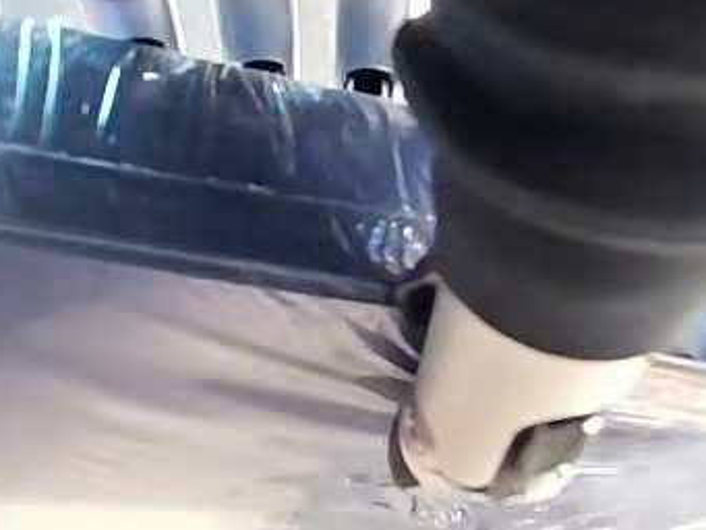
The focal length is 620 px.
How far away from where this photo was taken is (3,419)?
11.5cm

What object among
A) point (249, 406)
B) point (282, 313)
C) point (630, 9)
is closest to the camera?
point (630, 9)

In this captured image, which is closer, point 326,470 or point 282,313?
point 282,313

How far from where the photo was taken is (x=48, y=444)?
11.7 centimetres

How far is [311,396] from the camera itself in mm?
90

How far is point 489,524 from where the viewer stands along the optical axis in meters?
0.11

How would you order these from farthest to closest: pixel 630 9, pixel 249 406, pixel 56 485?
1. pixel 56 485
2. pixel 249 406
3. pixel 630 9

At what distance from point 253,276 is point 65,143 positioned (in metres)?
0.02

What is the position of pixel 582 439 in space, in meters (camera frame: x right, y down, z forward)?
(0.034, 0.026, 0.096)

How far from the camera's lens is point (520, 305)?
7.0 centimetres

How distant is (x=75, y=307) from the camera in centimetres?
8.7

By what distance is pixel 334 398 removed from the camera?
90mm

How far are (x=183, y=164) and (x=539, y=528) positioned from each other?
0.09m

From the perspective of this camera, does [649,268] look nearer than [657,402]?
Yes

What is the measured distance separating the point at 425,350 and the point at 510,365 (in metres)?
0.01

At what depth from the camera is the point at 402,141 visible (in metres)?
0.07

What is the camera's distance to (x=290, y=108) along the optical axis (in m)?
0.06

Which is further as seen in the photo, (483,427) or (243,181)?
(483,427)

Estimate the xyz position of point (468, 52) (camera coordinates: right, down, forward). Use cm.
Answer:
(1.1, -2.1, 6.1)

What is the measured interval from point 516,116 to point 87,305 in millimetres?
61

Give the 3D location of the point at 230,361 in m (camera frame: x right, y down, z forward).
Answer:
(-0.017, 0.013, 0.086)

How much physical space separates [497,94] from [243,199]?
0.093 ft
